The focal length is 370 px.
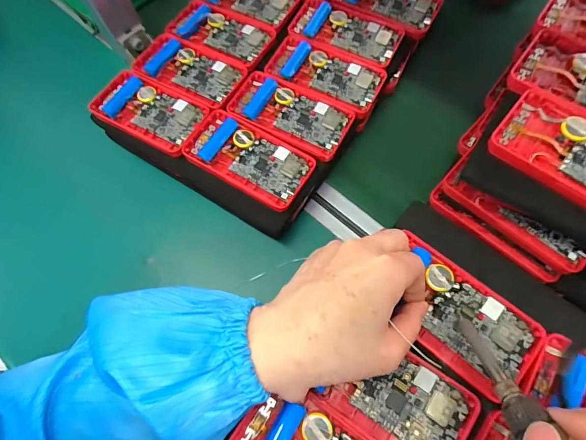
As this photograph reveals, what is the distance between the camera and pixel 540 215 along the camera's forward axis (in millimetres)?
278

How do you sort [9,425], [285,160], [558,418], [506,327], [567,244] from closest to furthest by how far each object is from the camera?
1. [558,418]
2. [9,425]
3. [506,327]
4. [567,244]
5. [285,160]

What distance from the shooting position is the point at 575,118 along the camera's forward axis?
272 mm

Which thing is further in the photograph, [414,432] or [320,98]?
[320,98]

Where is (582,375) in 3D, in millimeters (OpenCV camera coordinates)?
(185, 100, 240)

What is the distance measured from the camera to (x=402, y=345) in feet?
0.738

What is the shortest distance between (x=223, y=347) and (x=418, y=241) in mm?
162

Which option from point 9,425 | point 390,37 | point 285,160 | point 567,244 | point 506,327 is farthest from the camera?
point 390,37

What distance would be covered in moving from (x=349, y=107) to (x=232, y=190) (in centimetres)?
14.5

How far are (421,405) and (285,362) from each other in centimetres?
10.8

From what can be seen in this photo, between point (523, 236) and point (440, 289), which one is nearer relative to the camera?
point (440, 289)

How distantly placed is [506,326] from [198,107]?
0.334 metres

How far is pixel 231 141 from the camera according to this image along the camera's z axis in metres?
0.366

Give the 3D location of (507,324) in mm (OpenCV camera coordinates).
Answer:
(150, 73, 261)

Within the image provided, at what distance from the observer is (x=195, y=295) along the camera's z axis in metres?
0.254

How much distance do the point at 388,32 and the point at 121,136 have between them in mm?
315

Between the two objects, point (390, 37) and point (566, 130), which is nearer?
point (566, 130)

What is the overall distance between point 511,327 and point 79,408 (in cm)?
28.2

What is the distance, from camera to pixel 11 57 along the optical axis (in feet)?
1.755

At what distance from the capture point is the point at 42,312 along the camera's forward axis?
2.097 feet

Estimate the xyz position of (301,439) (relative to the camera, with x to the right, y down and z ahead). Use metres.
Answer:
(0.006, 0.144, 0.245)

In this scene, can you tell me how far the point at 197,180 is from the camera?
375 mm

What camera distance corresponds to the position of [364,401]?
250mm
